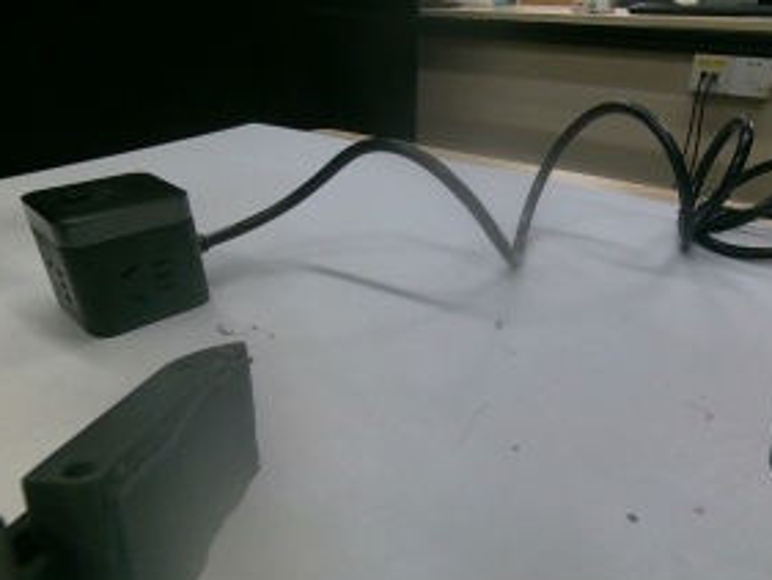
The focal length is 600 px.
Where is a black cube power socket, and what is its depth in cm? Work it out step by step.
Position in the image: (111, 224)
Edges: (100, 180), (136, 324)
Apparent span = sqrt((136 - 100)**2 + (324 - 180)**2) = 148 px
Physical span ~ 7.0 cm
Depth = focal length * physical span / apparent span = 600 * 7.0 / 148 = 28.4 cm
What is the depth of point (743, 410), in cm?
23.0
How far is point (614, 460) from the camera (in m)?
0.208
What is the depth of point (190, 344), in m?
0.272
